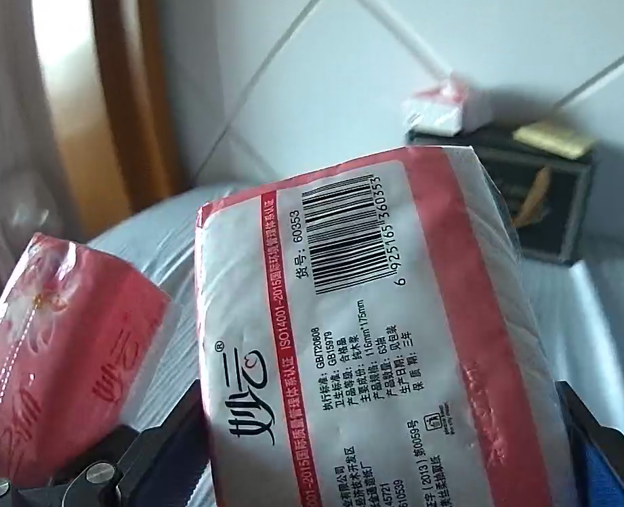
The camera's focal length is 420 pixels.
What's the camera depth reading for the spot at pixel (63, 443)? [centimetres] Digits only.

12.7

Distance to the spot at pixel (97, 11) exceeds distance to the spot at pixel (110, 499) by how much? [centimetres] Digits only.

67.9

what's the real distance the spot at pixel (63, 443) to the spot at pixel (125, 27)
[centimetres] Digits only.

91.7

